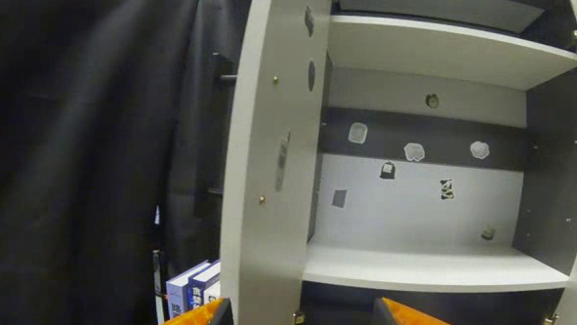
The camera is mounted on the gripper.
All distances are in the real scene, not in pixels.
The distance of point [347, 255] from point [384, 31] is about 0.444m.
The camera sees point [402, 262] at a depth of 0.498m.
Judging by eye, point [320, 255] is 0.513m from the camera.
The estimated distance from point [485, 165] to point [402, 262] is 0.326m.
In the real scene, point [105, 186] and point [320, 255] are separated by 0.482m, point to point.
